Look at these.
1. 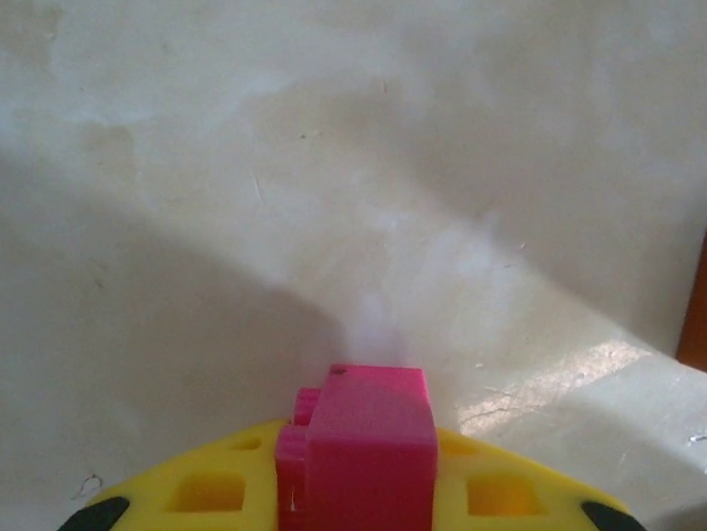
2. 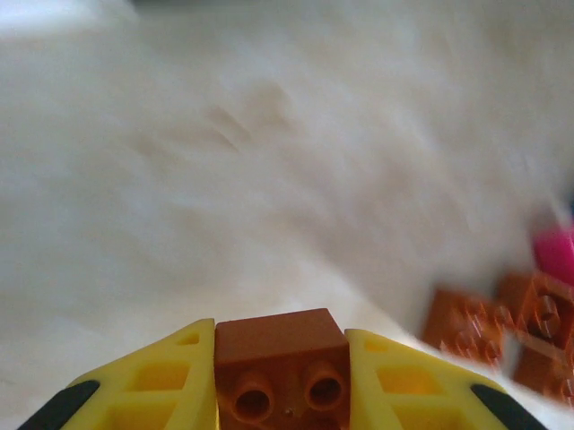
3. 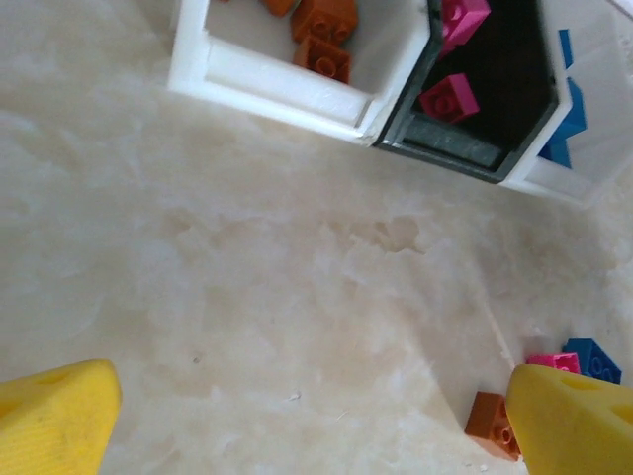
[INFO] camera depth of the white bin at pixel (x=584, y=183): 32.8 cm.
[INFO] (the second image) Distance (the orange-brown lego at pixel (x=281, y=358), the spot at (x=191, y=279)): 9.8 cm.
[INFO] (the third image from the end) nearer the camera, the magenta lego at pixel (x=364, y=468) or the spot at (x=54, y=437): The magenta lego at pixel (x=364, y=468).
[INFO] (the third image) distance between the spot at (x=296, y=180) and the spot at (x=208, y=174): 5.4 cm.
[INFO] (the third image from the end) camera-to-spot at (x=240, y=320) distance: 10.1 cm.
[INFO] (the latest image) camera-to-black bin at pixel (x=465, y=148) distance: 26.5 cm.
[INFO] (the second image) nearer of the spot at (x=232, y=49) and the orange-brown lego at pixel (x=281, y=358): The orange-brown lego at pixel (x=281, y=358).
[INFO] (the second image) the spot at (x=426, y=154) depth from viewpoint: 18.6 cm.
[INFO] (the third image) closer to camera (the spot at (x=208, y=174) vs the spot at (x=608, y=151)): The spot at (x=208, y=174).
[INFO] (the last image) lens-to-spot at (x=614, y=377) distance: 32.9 cm.
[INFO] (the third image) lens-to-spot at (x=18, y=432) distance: 6.4 cm.
